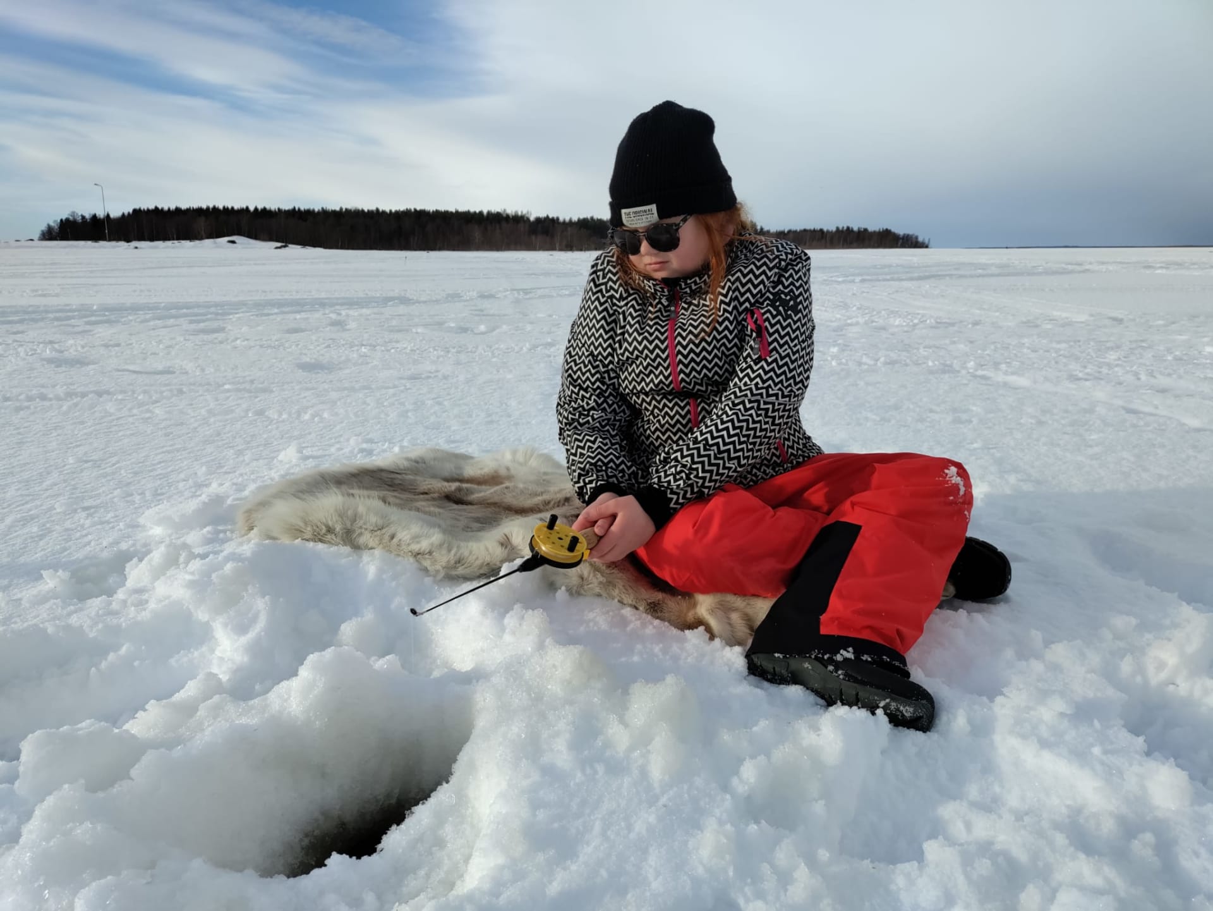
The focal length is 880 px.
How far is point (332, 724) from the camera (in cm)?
106.5
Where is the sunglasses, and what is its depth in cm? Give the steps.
Location: (652, 236)
Opposite edges: (613, 243), (689, 220)
Span in the image = sqrt((689 - 613)^2 + (243 - 220)^2) = 79 px
Actual span ≈ 12.5 cm
Depth = focal length * actual span / span in the image = 880 * 12.5 / 79 = 139.2 cm
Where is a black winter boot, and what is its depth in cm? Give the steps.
Location: (850, 684)
Opposite edges: (746, 655), (933, 706)
Span in the image = sqrt((933 - 746)^2 + (706 - 655)^2) = 194 px
Actual span ≈ 24.4 cm
Depth = focal length * actual span / span in the image = 880 * 24.4 / 194 = 110.7 cm
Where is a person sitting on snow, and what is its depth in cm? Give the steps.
Location: (746, 440)
Opposite edges: (615, 159), (916, 727)
Span in the image = sqrt((916 - 615)^2 + (727 - 159)^2) = 643 px
Actual span ≈ 100.4 cm
Depth = focal length * actual span / span in the image = 880 * 100.4 / 643 = 137.4 cm
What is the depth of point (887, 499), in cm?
130.6
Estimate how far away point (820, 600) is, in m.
1.21
